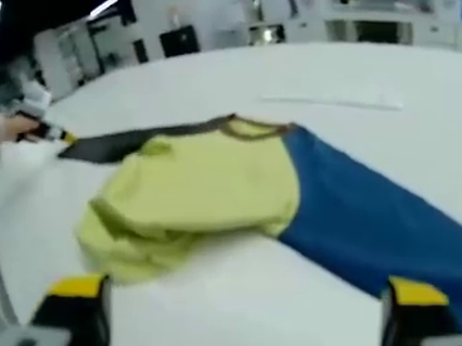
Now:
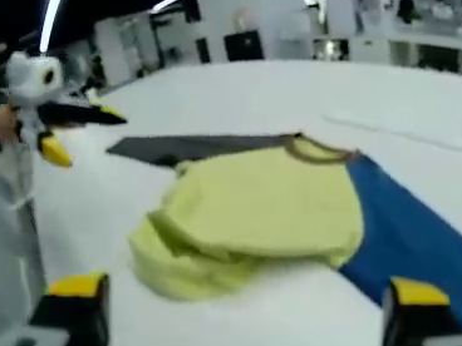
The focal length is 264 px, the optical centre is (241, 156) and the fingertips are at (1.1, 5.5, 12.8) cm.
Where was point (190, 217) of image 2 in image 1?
[128, 202]
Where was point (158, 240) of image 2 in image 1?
[102, 228]
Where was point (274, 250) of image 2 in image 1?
[211, 225]
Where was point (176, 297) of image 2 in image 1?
[119, 280]
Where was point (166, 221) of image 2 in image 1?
[105, 208]
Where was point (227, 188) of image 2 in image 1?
[165, 173]
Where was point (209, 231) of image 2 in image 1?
[146, 213]
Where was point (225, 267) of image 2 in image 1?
[162, 246]
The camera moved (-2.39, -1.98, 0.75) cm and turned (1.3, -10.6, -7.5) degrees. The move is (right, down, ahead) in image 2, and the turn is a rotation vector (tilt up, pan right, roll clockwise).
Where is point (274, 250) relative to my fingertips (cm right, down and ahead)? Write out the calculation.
Same point in image 1: (211, 225)
Lens distortion: too large to triangulate
Depth ≈ 23.4 cm
Right of the camera ≈ 3.1 cm
Down from the camera ≈ 8.8 cm
From the fingertips = (right, down, depth) − fingertips = (3.1, 8.8, 23.4) − (1.1, 5.5, 12.8) = (2.0, 3.3, 10.6) cm
Between the fingers? no
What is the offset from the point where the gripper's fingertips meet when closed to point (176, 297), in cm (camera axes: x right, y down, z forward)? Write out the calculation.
Same point in image 1: (119, 280)
Lens distortion: too large to triangulate
Depth ≈ 23.2 cm
Right of the camera ≈ -6.5 cm
Down from the camera ≈ 14.2 cm
From the fingertips = (right, down, depth) − fingertips = (-6.5, 14.2, 23.2) − (1.1, 5.5, 12.8) = (-7.6, 8.7, 10.4) cm
Between the fingers? no
